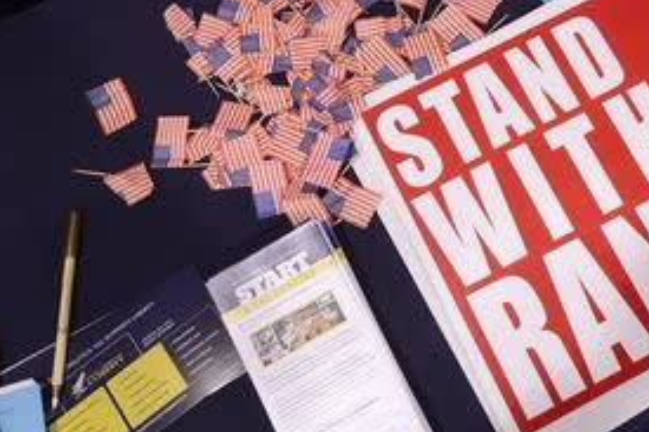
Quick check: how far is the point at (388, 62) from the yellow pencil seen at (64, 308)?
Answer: ~28.8 cm
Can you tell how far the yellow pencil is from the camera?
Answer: ~84.5 cm
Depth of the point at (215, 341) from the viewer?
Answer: ~83.3 cm
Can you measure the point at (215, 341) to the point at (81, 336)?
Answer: ~9.7 cm
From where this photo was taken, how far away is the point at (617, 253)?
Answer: ~84.5 cm
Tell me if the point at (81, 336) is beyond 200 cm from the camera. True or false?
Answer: false
